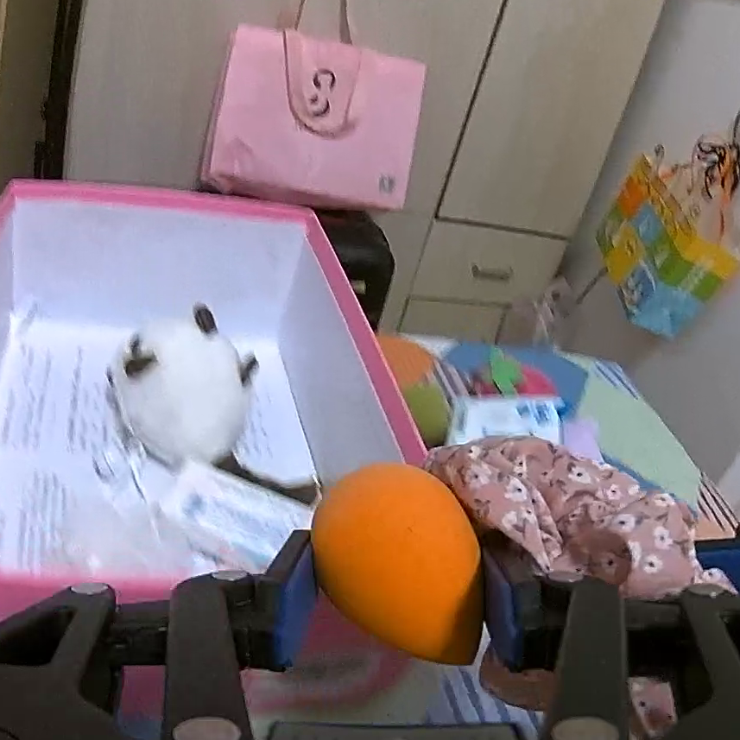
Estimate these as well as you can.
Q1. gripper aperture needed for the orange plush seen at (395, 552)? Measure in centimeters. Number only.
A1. 3.6

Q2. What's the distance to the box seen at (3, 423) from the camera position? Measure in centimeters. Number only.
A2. 32.9

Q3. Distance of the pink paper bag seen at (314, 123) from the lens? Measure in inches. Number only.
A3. 36.7

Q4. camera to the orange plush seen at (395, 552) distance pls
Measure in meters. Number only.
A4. 0.133

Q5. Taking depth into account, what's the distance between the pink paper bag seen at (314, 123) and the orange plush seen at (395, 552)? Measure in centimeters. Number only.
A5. 92.8

